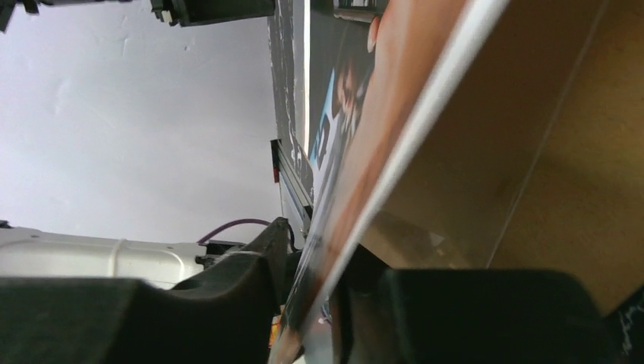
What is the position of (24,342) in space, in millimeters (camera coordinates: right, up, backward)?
(-27, -14, -29)

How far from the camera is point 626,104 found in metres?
0.077

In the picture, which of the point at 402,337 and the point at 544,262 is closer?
the point at 402,337

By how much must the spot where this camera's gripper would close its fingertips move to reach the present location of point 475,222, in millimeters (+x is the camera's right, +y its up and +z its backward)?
(70, 2, 16)

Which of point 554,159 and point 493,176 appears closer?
point 554,159

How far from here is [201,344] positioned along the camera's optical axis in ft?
0.178

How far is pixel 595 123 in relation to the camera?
0.084 m

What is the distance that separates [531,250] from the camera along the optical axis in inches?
4.33

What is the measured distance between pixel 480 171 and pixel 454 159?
1.5 centimetres

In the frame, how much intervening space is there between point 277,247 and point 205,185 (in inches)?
21.31

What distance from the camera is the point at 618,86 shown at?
0.257 feet

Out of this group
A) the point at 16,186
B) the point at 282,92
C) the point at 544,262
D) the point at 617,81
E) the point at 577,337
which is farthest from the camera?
the point at 16,186

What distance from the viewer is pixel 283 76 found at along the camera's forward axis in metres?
0.457

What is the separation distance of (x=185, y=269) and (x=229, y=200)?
0.333 metres

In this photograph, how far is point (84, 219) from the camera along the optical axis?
1.917ft

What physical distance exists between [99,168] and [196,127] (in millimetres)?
174

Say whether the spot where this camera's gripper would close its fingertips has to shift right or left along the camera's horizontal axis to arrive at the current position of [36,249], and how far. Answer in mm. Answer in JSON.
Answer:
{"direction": "left", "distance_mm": 254}

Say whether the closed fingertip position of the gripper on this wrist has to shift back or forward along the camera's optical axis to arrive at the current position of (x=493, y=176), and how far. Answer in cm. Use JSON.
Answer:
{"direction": "back", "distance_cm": 2.9}

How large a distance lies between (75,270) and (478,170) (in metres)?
0.352

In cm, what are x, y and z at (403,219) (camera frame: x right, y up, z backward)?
(4.7, -2.0, -19.2)

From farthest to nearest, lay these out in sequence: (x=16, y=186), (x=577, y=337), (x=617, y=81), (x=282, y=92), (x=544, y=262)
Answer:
1. (x=16, y=186)
2. (x=282, y=92)
3. (x=544, y=262)
4. (x=617, y=81)
5. (x=577, y=337)

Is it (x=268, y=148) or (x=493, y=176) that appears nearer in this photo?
(x=493, y=176)

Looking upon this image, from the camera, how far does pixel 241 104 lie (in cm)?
56.9

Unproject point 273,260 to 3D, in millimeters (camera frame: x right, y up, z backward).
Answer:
(-17, -25, -111)

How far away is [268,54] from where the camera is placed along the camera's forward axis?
539mm

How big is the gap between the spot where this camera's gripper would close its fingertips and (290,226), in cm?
47.7

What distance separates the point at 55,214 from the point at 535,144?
27.81 inches
